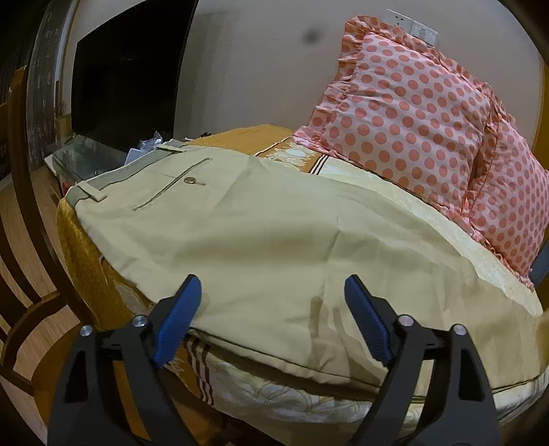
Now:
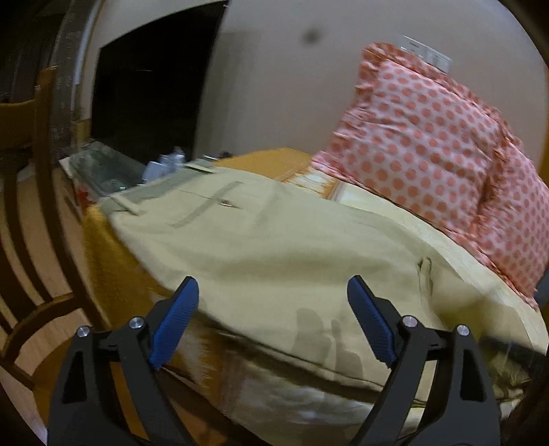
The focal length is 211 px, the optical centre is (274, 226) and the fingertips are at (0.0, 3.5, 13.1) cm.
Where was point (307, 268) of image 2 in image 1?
[281, 246]
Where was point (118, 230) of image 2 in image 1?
[81, 218]
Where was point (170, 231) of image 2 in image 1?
[131, 215]
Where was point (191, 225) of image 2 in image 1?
[153, 207]
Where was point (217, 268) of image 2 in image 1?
[175, 251]
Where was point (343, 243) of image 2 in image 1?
[322, 217]
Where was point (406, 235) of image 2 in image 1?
[394, 210]
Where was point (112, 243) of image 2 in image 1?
[78, 233]
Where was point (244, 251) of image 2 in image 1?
[206, 231]
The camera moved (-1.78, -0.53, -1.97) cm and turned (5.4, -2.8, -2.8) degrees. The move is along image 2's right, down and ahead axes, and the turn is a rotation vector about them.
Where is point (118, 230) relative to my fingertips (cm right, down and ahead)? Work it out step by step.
Match in image 1: (81, 218)
Lens distortion: too large to triangulate
Depth ≈ 14.8 cm
Right of the camera ≈ -13.7 cm
Down from the camera ≈ 0.4 cm
From the fingertips = (right, down, depth) - fingertips = (-13.7, 0.4, 14.8) - (0.0, 3.5, 13.1) = (-13.7, -3.1, 1.7) cm
If I closed now, would that point be between the fingertips? no
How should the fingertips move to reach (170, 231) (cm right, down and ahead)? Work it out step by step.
Match in image 1: (131, 215)
Lens distortion: too large to triangulate
Depth ≈ 16.4 cm
Right of the camera ≈ -8.9 cm
Down from the camera ≈ 0.5 cm
From the fingertips = (right, down, depth) - fingertips = (-8.9, 0.5, 16.4) - (0.0, 3.5, 13.1) = (-8.9, -3.0, 3.3) cm
If I closed now, would that point be between the fingertips? no
